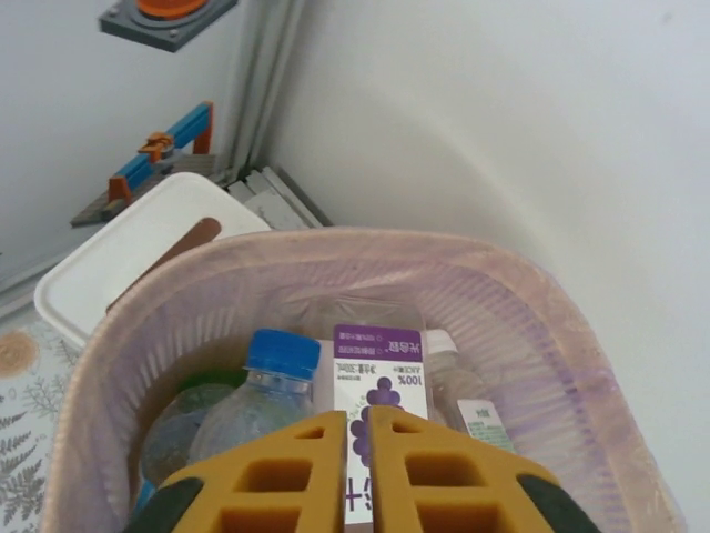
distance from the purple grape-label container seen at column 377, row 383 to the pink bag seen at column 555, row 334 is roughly 108 millimetres
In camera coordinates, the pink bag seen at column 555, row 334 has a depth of 249 millimetres.
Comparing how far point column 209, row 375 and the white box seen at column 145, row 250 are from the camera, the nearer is point column 209, row 375.
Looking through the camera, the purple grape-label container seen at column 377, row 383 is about 226 millimetres away.
